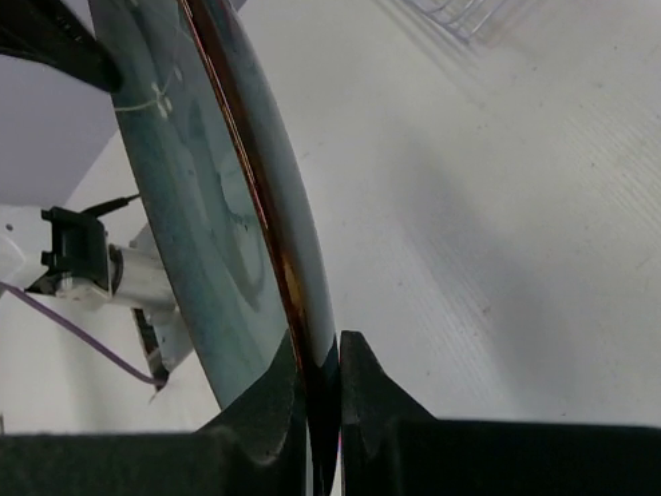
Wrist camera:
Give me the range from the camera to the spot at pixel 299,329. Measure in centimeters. 10.1 centimeters.
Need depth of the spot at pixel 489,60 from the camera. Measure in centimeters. 42.3 centimeters.
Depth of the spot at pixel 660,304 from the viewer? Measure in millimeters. 313 millimeters.
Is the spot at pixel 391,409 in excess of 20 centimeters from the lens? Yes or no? No.
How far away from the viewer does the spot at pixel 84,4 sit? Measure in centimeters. 63.2 centimeters.
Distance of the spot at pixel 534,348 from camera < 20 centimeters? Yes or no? No.
